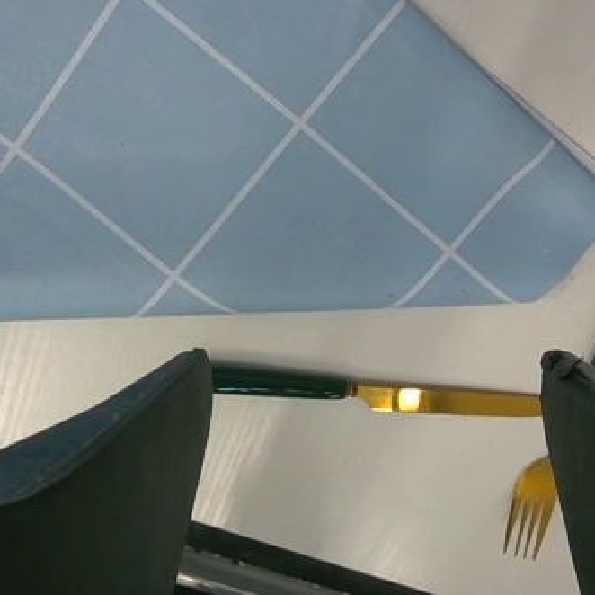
forward reach from the gripper tips to the green-handled gold fork seen at <536, 493>	6.9 centimeters.
forward gripper travel left to the cloth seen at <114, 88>	15.7 centimeters.
TCP lateral offset to the green-handled gold fork seen at <536, 493>	Right: 8.6 centimeters.
the cloth side-to-side offset from the jaws	Left: 10.6 centimeters.
